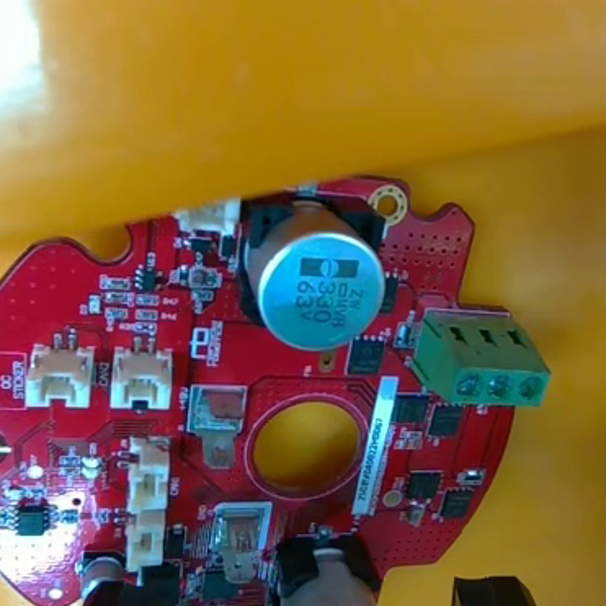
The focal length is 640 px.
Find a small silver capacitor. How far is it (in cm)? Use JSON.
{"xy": [311, 276], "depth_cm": 7.6}
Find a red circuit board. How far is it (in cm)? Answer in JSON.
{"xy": [61, 288], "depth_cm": 8.7}
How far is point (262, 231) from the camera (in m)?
0.082
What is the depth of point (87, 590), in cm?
10.4
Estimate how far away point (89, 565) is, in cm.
10.5
